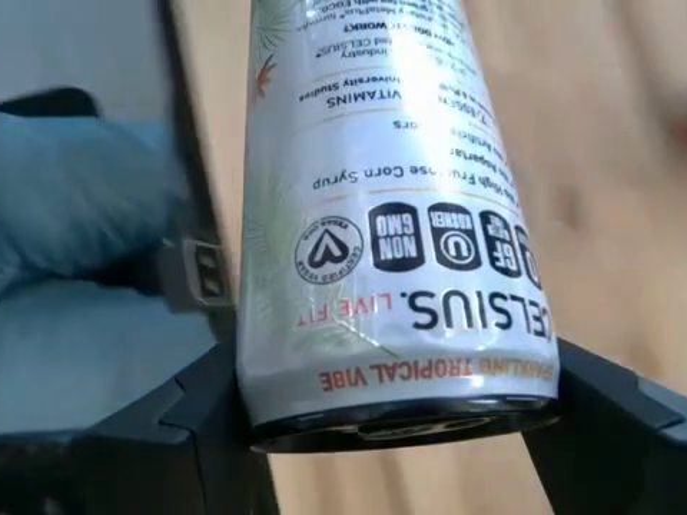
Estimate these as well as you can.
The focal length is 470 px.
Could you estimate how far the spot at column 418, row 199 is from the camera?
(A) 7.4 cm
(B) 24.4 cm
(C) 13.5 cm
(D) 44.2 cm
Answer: (A)
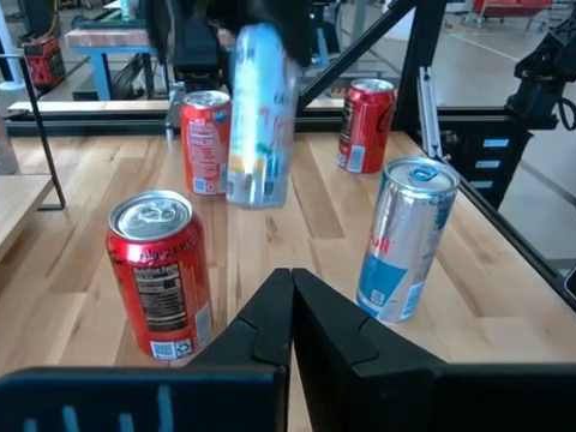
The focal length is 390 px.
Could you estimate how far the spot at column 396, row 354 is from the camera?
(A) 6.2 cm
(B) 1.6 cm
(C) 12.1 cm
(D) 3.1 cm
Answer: (A)
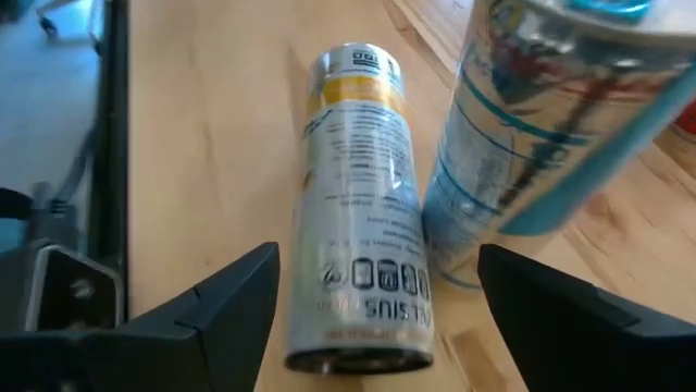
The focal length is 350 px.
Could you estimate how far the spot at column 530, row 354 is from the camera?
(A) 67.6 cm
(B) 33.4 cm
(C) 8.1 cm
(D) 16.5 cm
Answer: (C)
